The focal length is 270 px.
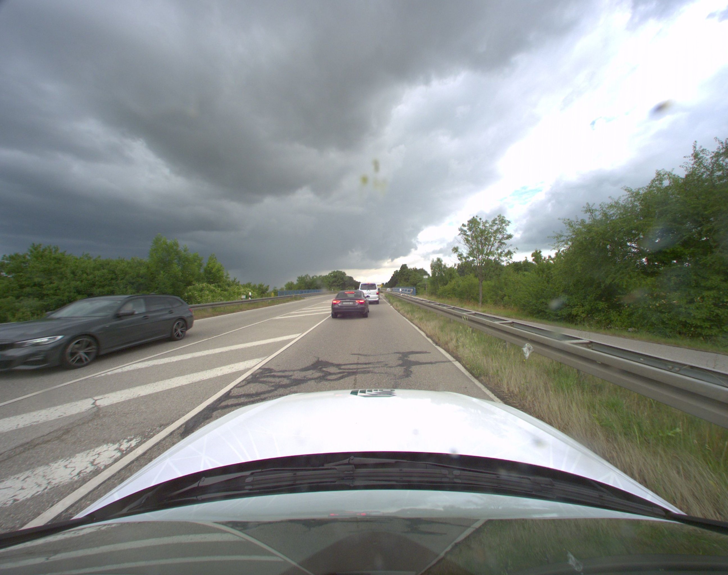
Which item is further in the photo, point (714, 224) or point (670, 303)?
point (670, 303)

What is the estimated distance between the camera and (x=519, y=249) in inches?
713

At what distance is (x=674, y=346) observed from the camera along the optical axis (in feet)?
20.5

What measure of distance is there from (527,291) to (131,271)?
72.7ft

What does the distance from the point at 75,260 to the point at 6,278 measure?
3.48 meters

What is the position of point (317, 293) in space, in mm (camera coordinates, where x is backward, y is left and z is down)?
(-50911, 9603, 1460)

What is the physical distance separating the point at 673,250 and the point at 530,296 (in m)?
5.62

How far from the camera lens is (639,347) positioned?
6151 millimetres

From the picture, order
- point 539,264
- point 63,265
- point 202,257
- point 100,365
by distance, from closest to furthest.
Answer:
point 100,365
point 539,264
point 63,265
point 202,257

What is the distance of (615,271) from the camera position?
8622 millimetres

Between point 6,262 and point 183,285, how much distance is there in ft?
26.5

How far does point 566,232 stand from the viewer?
965 centimetres

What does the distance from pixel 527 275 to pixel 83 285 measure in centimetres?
2244

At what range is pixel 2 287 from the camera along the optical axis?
505 inches

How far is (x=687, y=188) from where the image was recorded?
6.32 m

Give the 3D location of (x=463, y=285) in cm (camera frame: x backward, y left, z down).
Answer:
(-2307, -803, 1)

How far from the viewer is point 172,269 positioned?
17485 mm

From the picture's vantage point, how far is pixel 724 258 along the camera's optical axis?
6.39 metres

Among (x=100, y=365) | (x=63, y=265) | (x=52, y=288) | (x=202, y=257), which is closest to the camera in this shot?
(x=100, y=365)

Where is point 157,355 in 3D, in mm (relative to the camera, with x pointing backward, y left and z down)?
(-6434, 4991, 1630)

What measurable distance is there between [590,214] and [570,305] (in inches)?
170

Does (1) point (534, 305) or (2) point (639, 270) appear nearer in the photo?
(2) point (639, 270)

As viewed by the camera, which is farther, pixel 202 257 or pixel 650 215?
pixel 202 257
